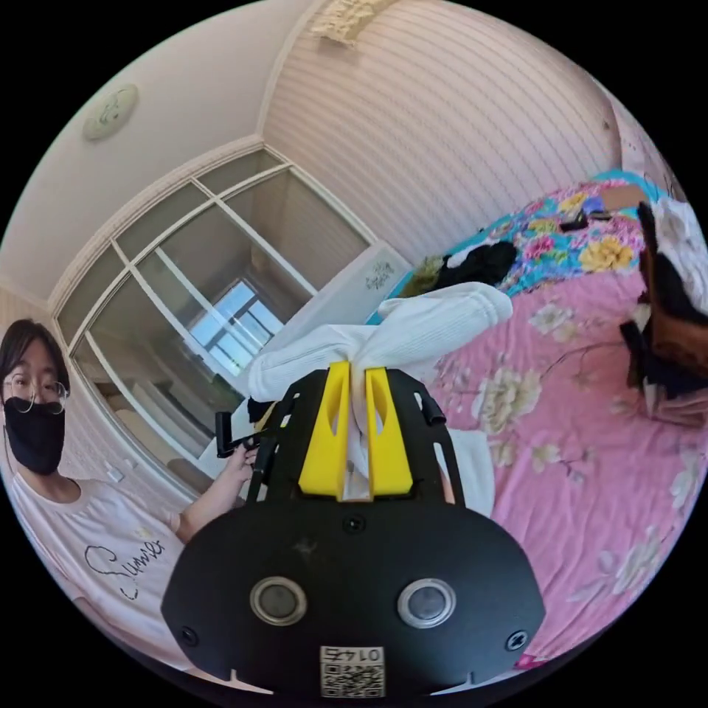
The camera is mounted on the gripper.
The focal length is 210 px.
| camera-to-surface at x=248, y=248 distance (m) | 1.50 |
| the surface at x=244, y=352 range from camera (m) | 1.43 |
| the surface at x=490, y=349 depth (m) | 0.52 |
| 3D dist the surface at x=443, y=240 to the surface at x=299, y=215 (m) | 1.37 |
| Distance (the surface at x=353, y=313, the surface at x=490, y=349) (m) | 1.20 |
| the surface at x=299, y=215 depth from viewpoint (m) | 1.68 |
